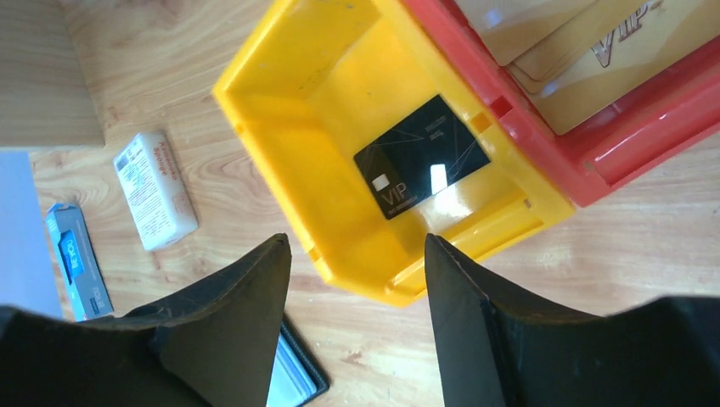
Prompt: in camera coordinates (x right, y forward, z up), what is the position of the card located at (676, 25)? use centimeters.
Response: 14.1, 15.9, 7.7

